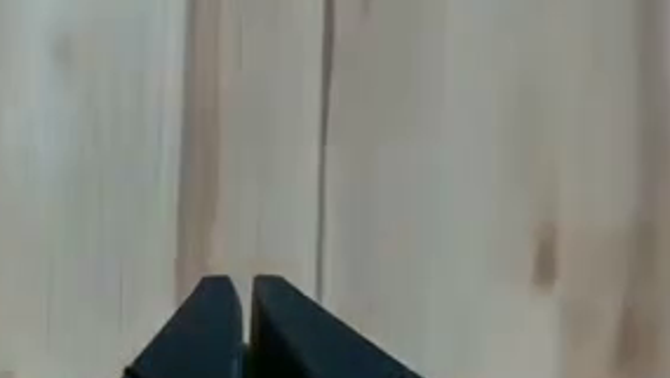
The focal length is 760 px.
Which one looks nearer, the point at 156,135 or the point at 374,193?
the point at 156,135

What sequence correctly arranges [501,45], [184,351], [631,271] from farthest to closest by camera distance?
1. [631,271]
2. [501,45]
3. [184,351]

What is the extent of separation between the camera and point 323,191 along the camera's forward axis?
238mm

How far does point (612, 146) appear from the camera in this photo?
286 mm

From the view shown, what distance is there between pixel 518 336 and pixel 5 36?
18.8 centimetres

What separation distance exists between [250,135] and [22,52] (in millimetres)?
70

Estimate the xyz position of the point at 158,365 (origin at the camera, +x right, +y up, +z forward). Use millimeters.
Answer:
(-18, -18, 76)

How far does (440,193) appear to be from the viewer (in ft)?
0.84

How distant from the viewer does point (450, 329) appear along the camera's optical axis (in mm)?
257

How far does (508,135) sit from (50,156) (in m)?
0.15

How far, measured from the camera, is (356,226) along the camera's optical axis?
0.24 meters

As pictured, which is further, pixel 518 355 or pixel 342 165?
pixel 518 355

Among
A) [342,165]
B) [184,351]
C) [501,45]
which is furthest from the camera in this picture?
[501,45]

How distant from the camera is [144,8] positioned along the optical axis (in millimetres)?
214

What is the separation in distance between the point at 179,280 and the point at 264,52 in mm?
72

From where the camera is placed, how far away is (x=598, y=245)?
283 mm

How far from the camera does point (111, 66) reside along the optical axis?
0.687 feet

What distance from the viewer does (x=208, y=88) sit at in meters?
0.22

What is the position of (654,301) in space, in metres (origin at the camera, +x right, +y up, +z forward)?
(0.109, -0.040, 0.293)

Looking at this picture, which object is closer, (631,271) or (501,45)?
(501,45)

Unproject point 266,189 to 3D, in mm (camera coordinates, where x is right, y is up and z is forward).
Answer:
(-21, 0, 230)

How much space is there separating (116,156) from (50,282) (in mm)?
40

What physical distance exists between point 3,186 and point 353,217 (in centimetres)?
10.5
